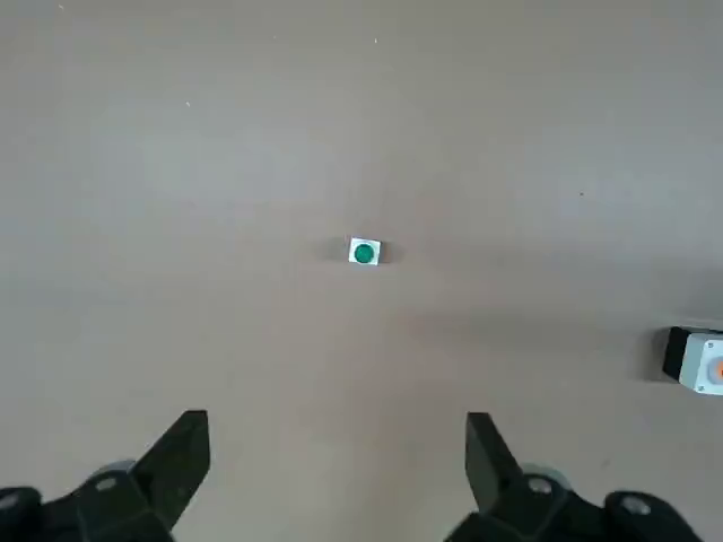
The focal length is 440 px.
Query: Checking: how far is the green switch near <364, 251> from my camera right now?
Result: 53.6 centimetres
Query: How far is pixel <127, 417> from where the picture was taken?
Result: 64.1 centimetres
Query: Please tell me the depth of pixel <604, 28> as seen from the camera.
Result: 54.8 centimetres
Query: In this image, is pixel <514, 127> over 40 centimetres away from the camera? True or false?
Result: true
